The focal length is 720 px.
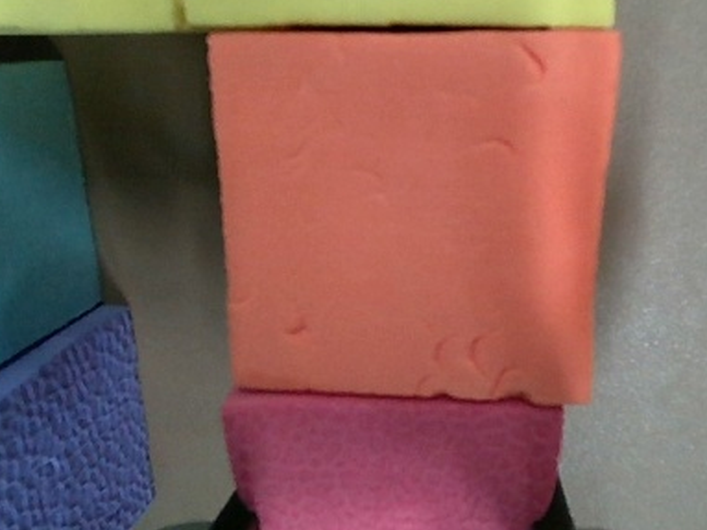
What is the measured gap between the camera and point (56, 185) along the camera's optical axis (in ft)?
0.561

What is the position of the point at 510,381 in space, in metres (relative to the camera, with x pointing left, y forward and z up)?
(-0.026, 0.116, -0.019)

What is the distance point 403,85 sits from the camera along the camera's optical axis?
105 mm

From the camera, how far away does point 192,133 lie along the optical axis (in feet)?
0.569

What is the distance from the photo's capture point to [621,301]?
0.539ft

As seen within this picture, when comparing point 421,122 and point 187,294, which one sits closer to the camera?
point 421,122

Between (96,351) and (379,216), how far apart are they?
3.76 inches

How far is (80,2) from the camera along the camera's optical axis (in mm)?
109

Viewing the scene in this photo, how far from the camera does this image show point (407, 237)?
0.365 ft

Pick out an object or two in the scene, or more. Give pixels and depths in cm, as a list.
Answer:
- orange block (408, 229): 11.1 cm

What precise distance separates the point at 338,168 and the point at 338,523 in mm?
67

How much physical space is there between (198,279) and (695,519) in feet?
0.465

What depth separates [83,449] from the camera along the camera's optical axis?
0.174 meters

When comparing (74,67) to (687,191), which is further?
(74,67)

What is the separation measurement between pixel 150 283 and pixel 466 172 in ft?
0.351

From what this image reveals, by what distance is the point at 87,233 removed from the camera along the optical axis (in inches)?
7.17

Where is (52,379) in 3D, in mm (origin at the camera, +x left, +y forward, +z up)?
(63, 162, -24)

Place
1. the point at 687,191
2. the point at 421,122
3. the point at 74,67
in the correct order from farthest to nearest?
1. the point at 74,67
2. the point at 687,191
3. the point at 421,122
